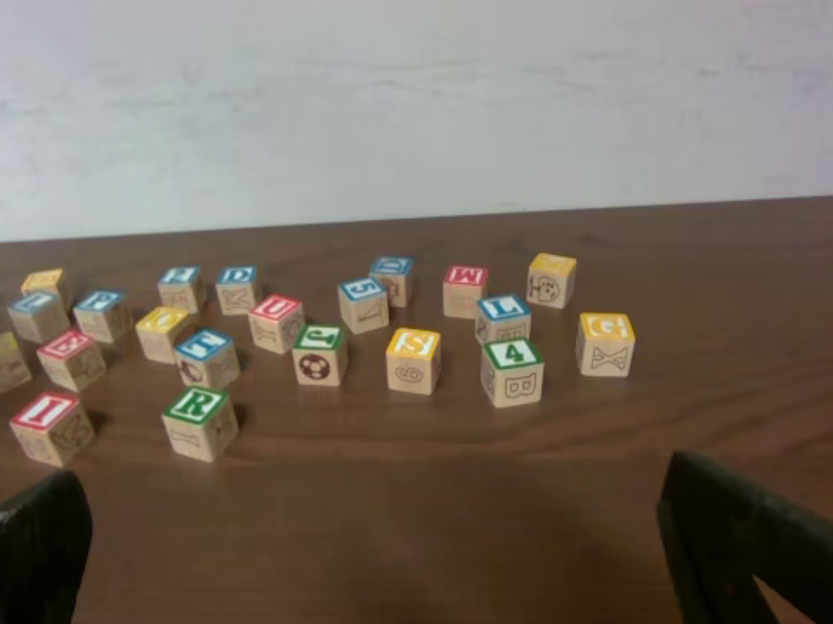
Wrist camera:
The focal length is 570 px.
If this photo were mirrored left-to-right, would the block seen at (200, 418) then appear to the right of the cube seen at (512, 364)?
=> yes
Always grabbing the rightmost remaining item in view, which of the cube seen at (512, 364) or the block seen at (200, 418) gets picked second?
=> the block
